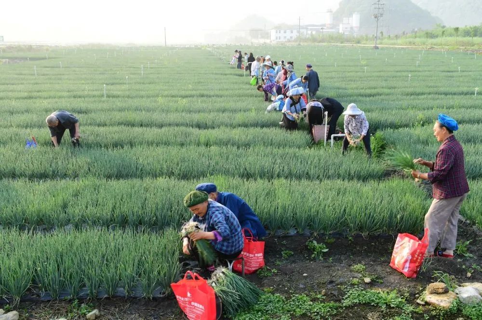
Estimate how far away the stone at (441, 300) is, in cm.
334.6
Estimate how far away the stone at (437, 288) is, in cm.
343.0
